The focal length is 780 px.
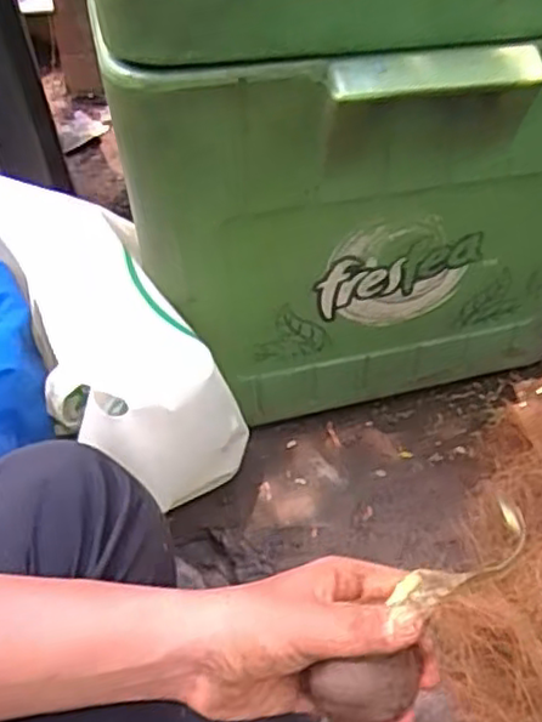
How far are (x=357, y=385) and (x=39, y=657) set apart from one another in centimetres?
45.8

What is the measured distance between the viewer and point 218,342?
70.8 cm

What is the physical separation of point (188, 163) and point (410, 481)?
0.394m

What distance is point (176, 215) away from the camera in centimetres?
59.3

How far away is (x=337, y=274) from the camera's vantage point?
663mm

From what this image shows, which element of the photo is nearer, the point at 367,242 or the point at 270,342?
the point at 367,242

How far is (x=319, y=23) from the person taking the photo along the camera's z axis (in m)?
0.479

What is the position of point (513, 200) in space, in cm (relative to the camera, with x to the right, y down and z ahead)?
(20.7, -13.7, 63.7)

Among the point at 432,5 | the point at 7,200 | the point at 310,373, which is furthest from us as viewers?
the point at 310,373

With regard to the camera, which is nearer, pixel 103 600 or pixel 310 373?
pixel 103 600

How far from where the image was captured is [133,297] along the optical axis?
645 mm

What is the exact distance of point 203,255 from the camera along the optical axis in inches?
24.73

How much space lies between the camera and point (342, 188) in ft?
1.924

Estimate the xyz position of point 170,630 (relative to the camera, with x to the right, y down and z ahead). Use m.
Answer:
(-0.047, 0.130, 0.398)

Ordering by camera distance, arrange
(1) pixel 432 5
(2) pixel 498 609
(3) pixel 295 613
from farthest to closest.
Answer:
(2) pixel 498 609
(1) pixel 432 5
(3) pixel 295 613

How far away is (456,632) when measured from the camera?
1.943 feet

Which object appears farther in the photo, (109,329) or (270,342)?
(270,342)

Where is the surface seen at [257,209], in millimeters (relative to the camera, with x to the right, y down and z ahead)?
(-10, -117, 594)

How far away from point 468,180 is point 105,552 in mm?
386

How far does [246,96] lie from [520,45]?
0.197m

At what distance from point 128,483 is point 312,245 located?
9.73 inches

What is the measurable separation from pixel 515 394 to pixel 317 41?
1.576 feet

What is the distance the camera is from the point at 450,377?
82.8 cm
